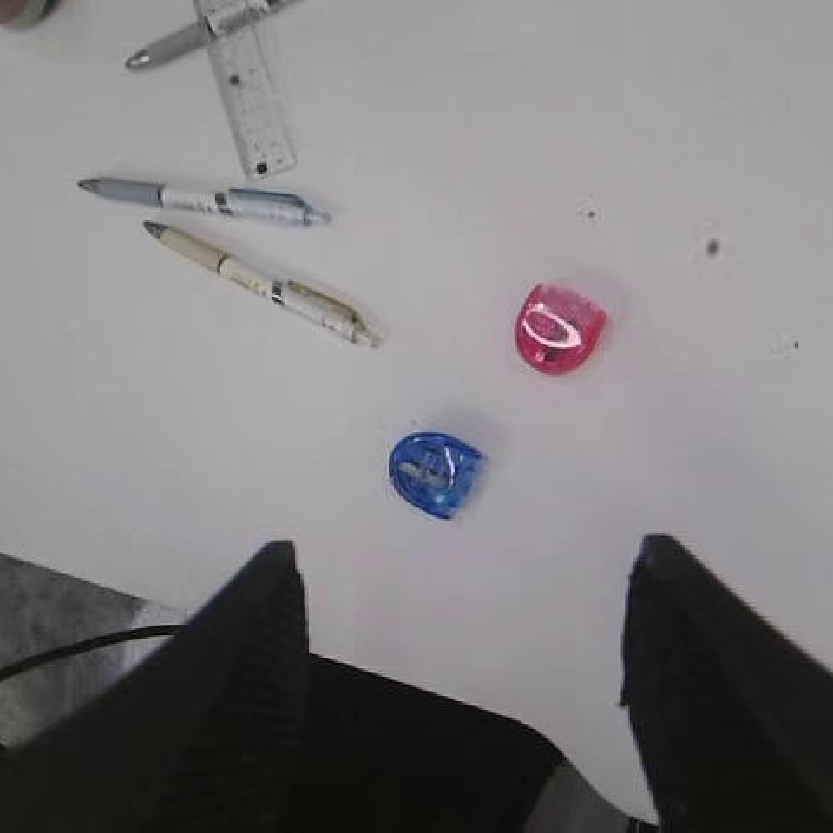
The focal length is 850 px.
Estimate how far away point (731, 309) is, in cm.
39.0
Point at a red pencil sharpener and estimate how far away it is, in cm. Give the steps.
Position in the image: (559, 325)
Edge pixels: (538, 370), (576, 294)
Size in pixels = sqrt((576 - 538)^2 + (370 - 294)^2) = 85 px
Real size ≈ 4.0 cm
Depth = focal length * real size / size in pixels = 850 * 4.0 / 85 = 40.0 cm
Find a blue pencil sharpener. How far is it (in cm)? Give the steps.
Position in the image: (432, 467)
Edge pixels: (392, 451), (471, 490)
Size in pixels = sqrt((471 - 392)^2 + (490 - 451)^2) = 88 px
Real size ≈ 4.2 cm
Depth = focal length * real size / size in pixels = 850 * 4.2 / 88 = 40.6 cm
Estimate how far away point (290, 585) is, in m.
0.107
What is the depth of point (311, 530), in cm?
42.8
